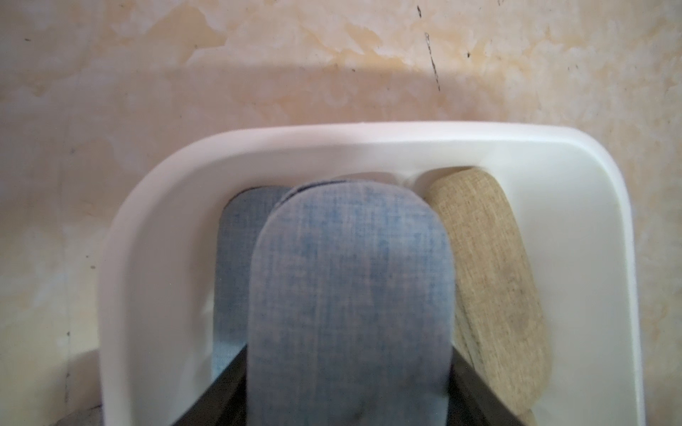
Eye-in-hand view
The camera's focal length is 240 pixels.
**Compute the depth of pixel column 82, row 181 in camera coordinates.
Options: 12.6cm | 6.9cm**
12.6cm

**How far does pixel column 534, row 140 lie from the point of view of this shot?
Options: 22.8cm | 11.9cm | 6.2cm**
11.9cm

**What's the distance from my viewpoint to pixel column 624, row 352?
Options: 4.7cm | 8.2cm | 14.4cm**
14.4cm

**Pixel column 542, row 247 or pixel column 612, row 211: which one is farther away from the camera?
Options: pixel column 612, row 211 | pixel column 542, row 247**
pixel column 542, row 247

**Let me check the distance from pixel column 301, row 112 to pixel column 168, row 118.
Options: 4.4cm | 7.6cm | 13.0cm | 2.6cm**
7.6cm

**Work out how far pixel column 301, row 112 is from the camera's viewpoint.
Options: 15.5cm | 9.6cm**
15.5cm

**What is the true 3D distance from pixel column 82, row 181 to pixel column 612, row 211?
Options: 30.0cm | 42.6cm | 14.9cm | 21.1cm**
30.0cm

**If I'm looking through this camera, how far away is pixel column 168, row 118?
Options: 13.6cm | 20.6cm | 47.0cm | 31.1cm**
13.6cm

